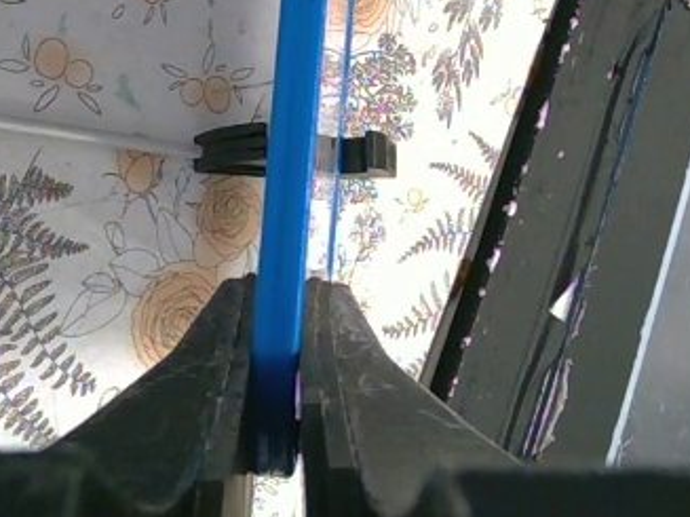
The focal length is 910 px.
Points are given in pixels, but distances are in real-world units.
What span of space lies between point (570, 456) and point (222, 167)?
0.24 metres

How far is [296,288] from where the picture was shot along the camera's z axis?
0.11 metres

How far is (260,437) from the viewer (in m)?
0.11

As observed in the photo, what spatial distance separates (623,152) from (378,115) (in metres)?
0.17

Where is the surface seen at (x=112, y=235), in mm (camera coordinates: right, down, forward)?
(-75, -8, 290)

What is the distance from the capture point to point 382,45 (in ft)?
1.18

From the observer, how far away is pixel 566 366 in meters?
0.44

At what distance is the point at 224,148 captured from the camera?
302 millimetres

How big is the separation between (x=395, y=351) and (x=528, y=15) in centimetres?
16.8

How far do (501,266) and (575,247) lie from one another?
0.175 feet

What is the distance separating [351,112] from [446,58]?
0.06 meters

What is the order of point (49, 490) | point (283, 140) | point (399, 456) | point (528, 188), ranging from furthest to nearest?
point (528, 188)
point (283, 140)
point (399, 456)
point (49, 490)

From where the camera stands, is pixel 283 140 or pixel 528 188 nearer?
pixel 283 140

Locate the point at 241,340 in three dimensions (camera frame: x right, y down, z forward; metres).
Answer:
(-0.013, 0.010, 0.112)

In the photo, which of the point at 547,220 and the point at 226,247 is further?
the point at 547,220

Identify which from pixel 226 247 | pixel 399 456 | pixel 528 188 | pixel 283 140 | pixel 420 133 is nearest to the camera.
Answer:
pixel 399 456

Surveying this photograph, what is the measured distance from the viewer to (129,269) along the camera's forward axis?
0.29 m

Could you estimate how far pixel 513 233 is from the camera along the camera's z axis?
0.42 m

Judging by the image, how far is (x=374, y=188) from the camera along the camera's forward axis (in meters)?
0.36

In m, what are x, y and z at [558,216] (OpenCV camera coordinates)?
(0.101, -0.021, 0.436)

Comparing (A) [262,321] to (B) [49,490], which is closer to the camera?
(B) [49,490]

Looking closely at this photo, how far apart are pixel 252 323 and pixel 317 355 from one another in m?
0.01

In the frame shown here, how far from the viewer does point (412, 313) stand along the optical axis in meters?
0.38
